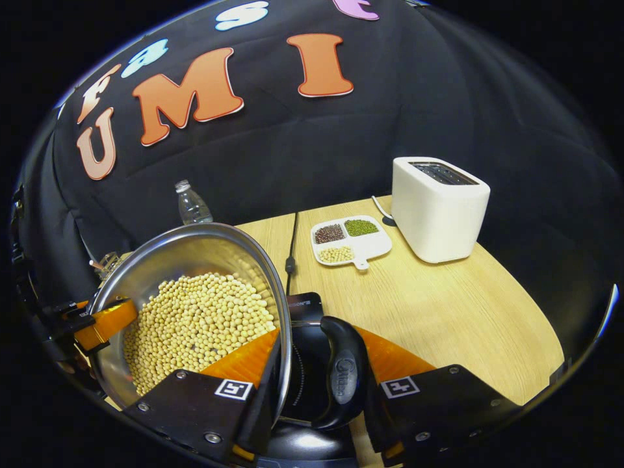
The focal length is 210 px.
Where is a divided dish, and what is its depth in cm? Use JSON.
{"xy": [348, 240], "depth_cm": 43.4}
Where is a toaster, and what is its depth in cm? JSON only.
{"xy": [439, 208], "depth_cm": 27.1}
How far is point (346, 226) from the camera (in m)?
0.482
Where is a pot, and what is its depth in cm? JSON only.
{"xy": [190, 260], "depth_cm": 21.4}
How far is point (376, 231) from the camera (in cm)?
43.8
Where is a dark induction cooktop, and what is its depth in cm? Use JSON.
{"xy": [305, 305], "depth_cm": 26.5}
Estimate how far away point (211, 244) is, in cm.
20.0
